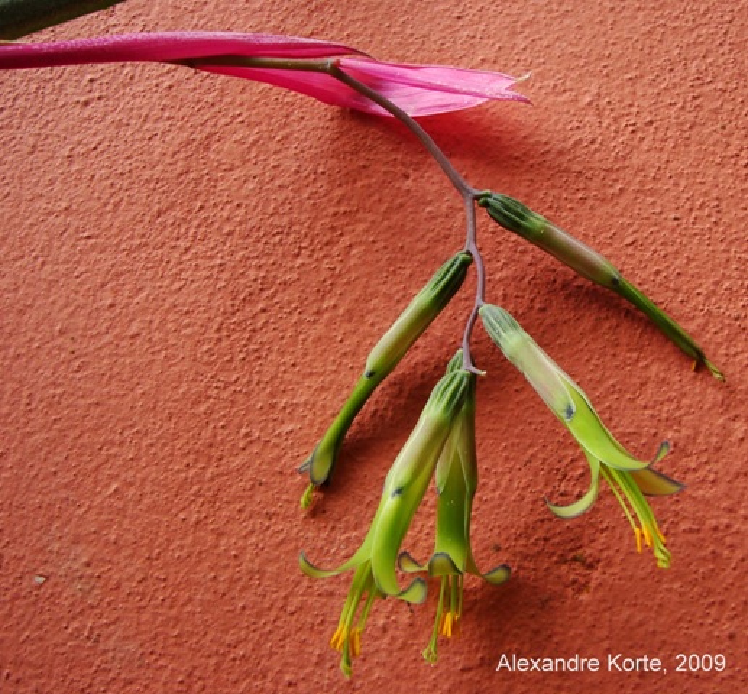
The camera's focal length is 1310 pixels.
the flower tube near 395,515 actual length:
0.059 meters
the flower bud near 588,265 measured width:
0.005 meters
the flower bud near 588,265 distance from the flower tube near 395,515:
0.063 meters
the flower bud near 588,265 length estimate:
0.058 meters
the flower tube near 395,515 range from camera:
0.227 meters
